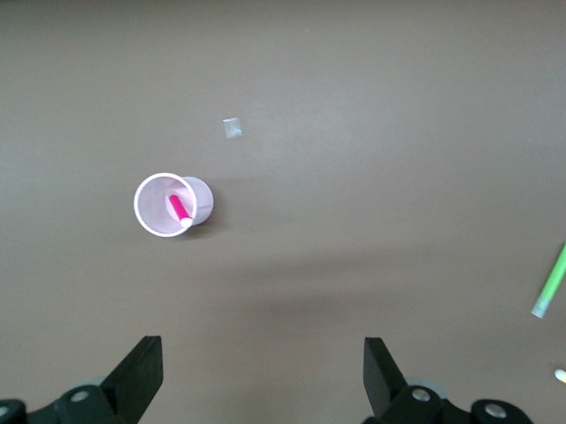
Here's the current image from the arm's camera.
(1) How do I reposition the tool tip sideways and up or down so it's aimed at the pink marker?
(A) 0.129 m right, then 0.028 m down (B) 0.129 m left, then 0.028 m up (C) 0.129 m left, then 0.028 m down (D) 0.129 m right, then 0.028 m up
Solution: (B)
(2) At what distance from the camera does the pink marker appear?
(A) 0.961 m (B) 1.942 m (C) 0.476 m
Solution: (C)
